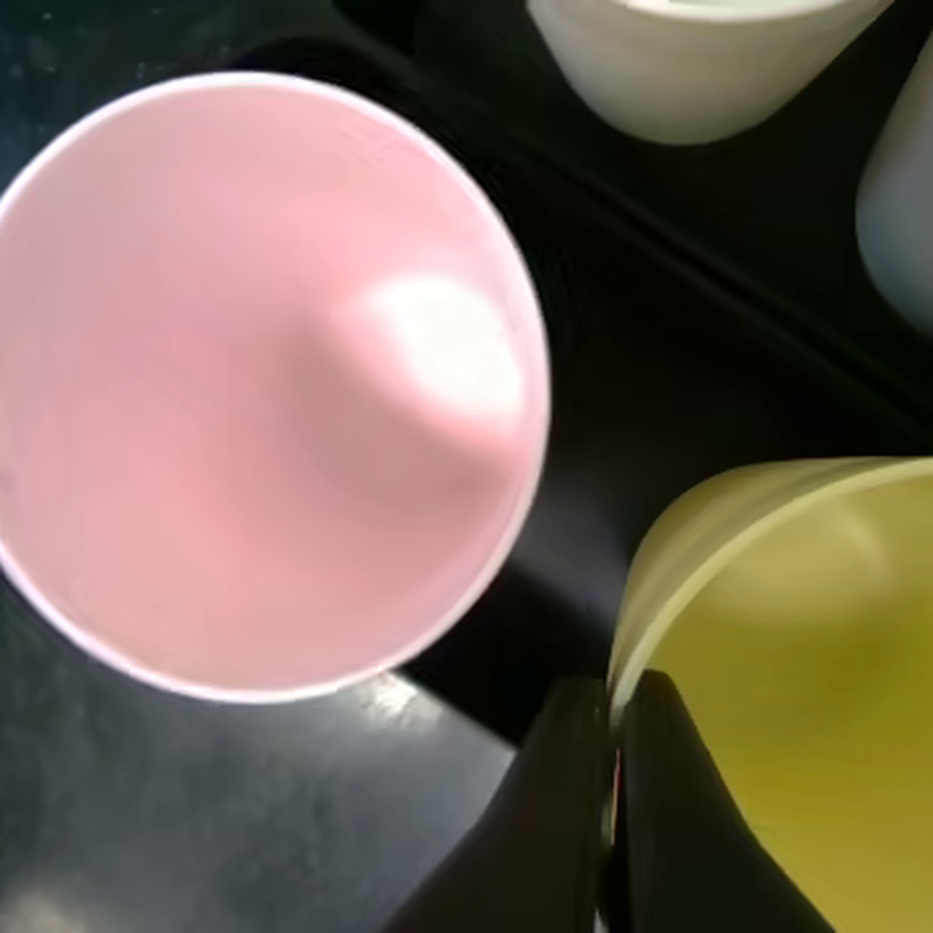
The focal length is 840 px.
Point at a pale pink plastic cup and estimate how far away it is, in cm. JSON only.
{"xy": [250, 379], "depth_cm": 15.0}
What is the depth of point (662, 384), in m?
0.177
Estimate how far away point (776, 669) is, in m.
0.158
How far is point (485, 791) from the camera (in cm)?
7.5
